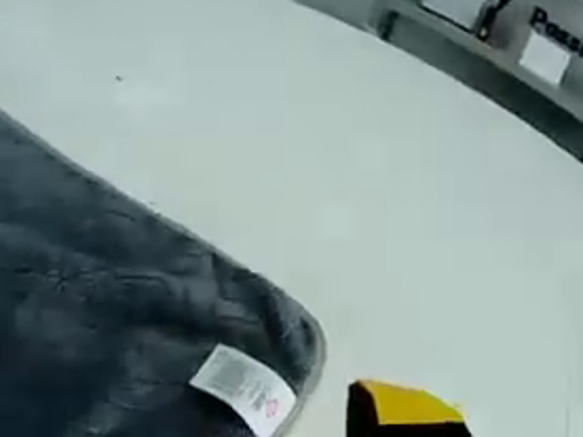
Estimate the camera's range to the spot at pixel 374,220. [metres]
Approximately 0.363 metres
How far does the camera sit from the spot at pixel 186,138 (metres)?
Approximately 0.360 metres
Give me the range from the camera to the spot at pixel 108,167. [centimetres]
Approximately 29.9 centimetres
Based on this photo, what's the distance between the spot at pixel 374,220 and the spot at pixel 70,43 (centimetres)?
Approximately 37.7 centimetres
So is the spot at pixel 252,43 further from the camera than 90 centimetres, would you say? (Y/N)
N
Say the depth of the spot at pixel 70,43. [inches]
Approximately 16.9 inches
